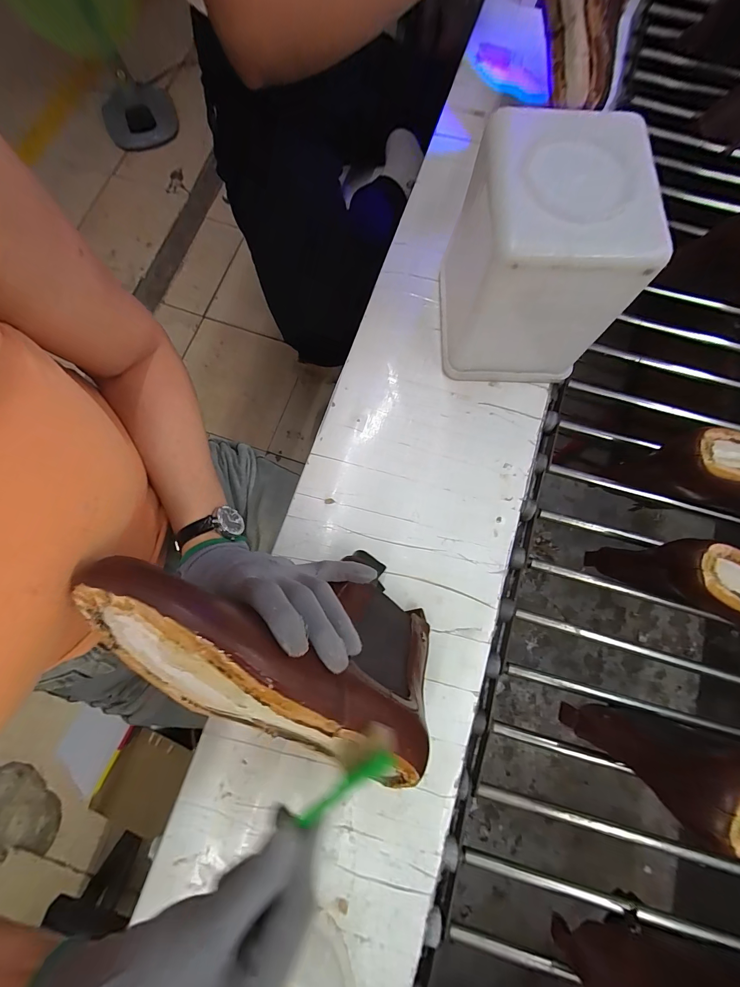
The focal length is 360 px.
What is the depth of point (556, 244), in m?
0.288
